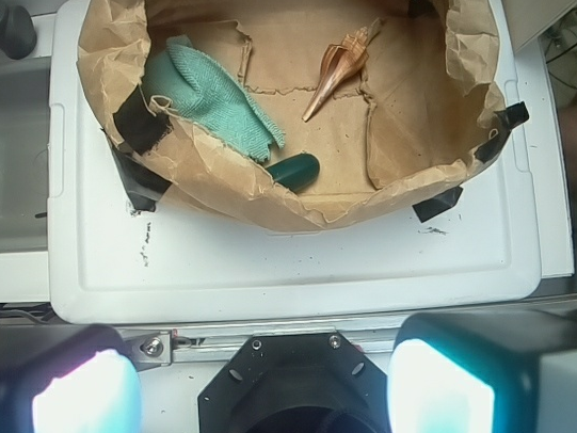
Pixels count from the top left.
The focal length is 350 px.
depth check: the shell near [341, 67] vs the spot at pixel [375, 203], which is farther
the shell near [341, 67]
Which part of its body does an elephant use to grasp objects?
An elephant uses its trunk to grasp objects.
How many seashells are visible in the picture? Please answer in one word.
One
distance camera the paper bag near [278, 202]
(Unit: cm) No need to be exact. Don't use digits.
seventeen centimetres
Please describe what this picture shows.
The picture shows an open brown paper container held with black tape on a white plastic surface, with a few items inside it and parts of a robotic gripper at the lower edge.
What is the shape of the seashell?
The seashell is a spiral that tapers to a narrow point.
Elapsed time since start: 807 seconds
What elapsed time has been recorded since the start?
807 seconds
